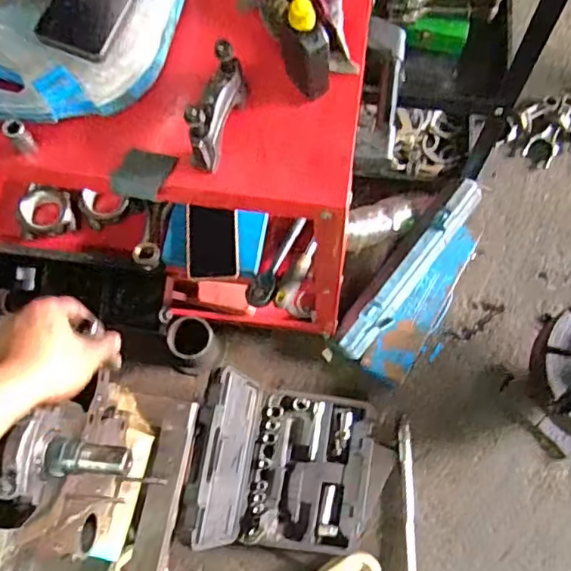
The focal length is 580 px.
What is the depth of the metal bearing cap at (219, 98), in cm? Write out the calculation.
Endpoints: (237, 58), (192, 164)
Physical size ≈ 12.9 cm
Apparent size = √((237 − 192)² + (164 − 58)²) = 115 px
Distance = focal length × physical size / apparent size = 580 × 12.9 / 115 = 65.1 cm
